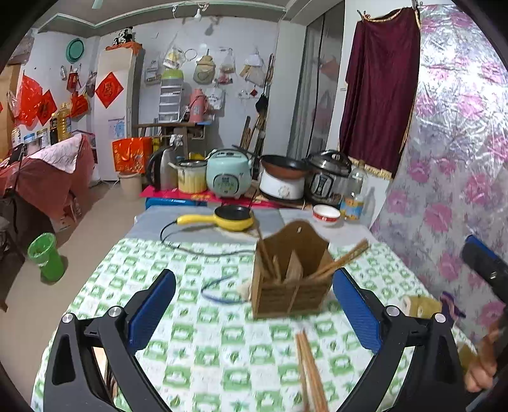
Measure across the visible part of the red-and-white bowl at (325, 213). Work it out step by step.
Physical size ≈ 12.1 cm
Edges: (312, 207), (338, 220)
Size in pixels = sqrt((338 - 312)^2 + (220 - 207)^2) = 29 px
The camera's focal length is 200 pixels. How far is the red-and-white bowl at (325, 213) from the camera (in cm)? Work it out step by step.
Depth = focal length * physical size / size in pixels = 200 * 12.1 / 29 = 83.4 cm
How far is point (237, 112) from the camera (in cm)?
210.8
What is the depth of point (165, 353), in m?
0.249
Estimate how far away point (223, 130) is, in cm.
220.8
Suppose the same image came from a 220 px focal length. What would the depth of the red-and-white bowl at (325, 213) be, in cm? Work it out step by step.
Depth = focal length * physical size / size in pixels = 220 * 12.1 / 29 = 91.8 cm
